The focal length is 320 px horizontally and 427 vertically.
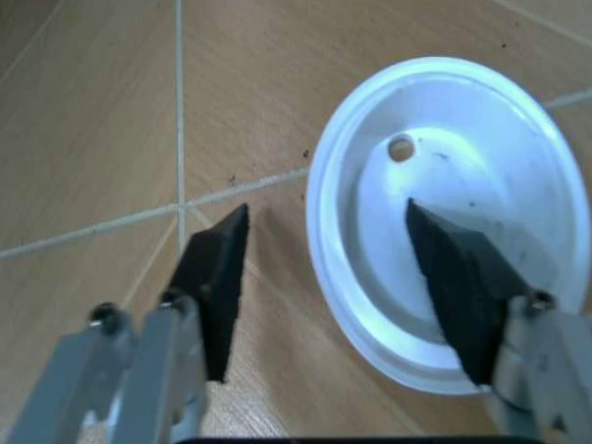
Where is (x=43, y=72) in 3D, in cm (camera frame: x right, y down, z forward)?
(-14.1, -6.3, 17.6)

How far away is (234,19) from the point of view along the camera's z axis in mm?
165

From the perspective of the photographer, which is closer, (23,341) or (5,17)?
(23,341)

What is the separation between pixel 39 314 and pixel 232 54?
129 millimetres

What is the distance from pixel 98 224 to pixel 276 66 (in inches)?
4.03

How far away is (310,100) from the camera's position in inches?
6.04

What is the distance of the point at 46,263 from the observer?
14.9 cm

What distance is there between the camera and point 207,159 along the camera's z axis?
15.1cm

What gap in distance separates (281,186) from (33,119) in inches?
5.46

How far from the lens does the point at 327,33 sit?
0.16 m

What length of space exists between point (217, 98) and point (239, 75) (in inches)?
0.55

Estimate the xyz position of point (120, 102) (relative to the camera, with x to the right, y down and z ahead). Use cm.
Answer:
(-8.9, -4.6, 16.1)

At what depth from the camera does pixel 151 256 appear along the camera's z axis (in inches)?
5.60

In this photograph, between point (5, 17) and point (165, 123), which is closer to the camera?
point (165, 123)

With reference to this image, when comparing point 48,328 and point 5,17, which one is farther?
point 5,17

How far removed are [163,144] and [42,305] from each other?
7.8cm

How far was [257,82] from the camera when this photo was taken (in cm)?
15.6

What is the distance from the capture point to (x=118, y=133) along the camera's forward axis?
0.513ft

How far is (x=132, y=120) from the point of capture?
15.7 cm

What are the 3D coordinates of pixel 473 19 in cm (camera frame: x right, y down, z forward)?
(8.5, -7.2, 15.0)

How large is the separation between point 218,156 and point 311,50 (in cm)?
6.1
